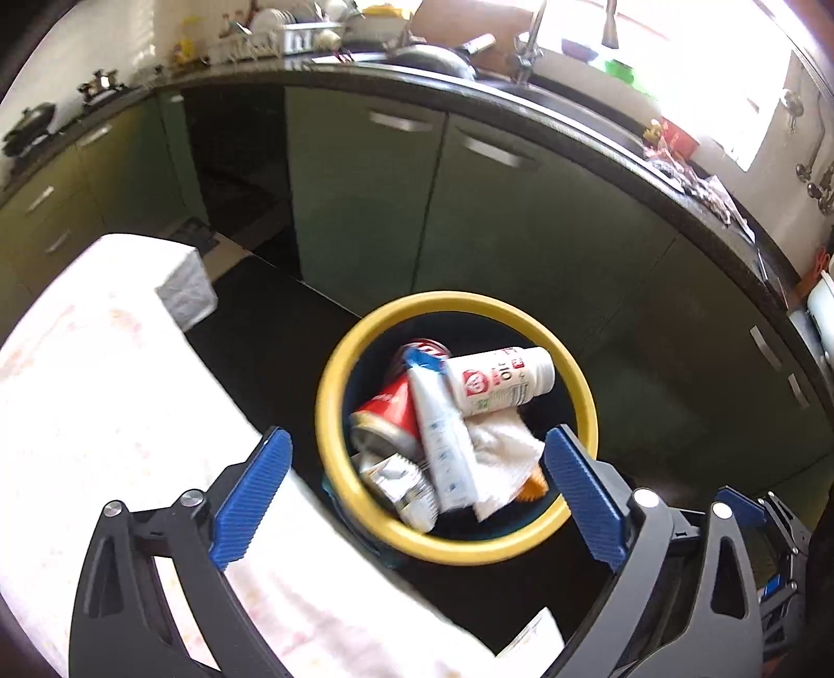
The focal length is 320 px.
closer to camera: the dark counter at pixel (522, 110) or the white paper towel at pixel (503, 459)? The white paper towel.
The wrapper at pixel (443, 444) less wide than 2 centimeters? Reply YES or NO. NO
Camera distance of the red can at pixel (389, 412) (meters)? I'd estimate 0.231 meters.
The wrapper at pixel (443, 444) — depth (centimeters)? 20.9 centimeters or so.
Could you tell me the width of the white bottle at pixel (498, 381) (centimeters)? About 4.6 centimeters.
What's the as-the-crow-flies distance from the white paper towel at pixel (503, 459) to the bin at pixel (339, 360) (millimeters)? Just about 145 millimeters.
